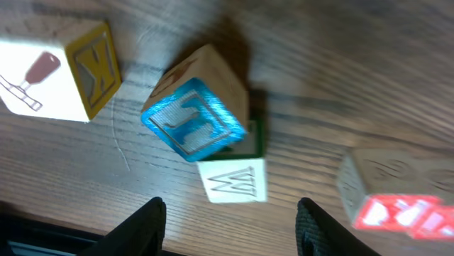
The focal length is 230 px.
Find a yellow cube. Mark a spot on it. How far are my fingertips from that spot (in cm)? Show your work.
Where the fingertips would meet: at (225, 210), depth ~ 9.5 cm
Yellow cube: at (60, 81), depth ~ 7.7 cm
Forward = object depth - fingertip depth = 7.7 - 9.5 = -1.8 cm
Right of the fingertips ~ -5.6 cm
Down from the fingertips ~ -5.0 cm
Straight-line distance = sqrt(forward**2 + right**2 + down**2) = sqrt((-1.8)**2 + (-5.6)**2 + (-5.0)**2) = 7.7 cm
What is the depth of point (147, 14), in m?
0.090
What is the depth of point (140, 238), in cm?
7.0
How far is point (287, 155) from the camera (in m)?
0.133
